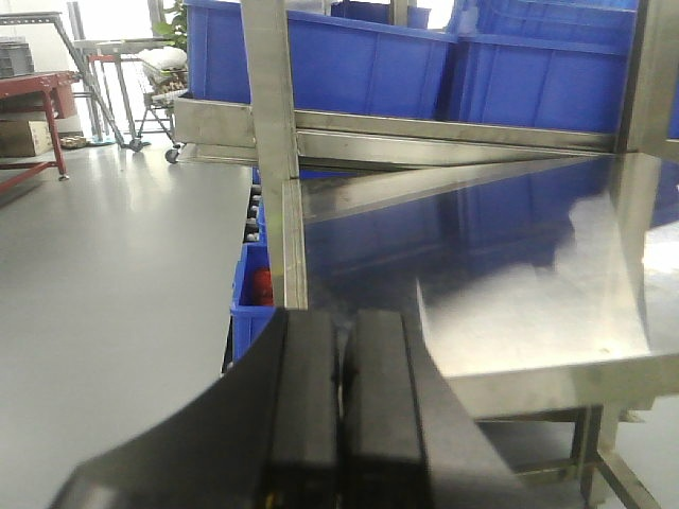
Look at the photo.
<question>distance from camera to pixel 294,127, in centimetres?</question>
<answer>78 centimetres</answer>
<question>distance from camera to pixel 617,487, in centimetres?</question>
<answer>96 centimetres</answer>
<question>distance from camera to pixel 278,428, in centimetres?</question>
<answer>7 centimetres</answer>
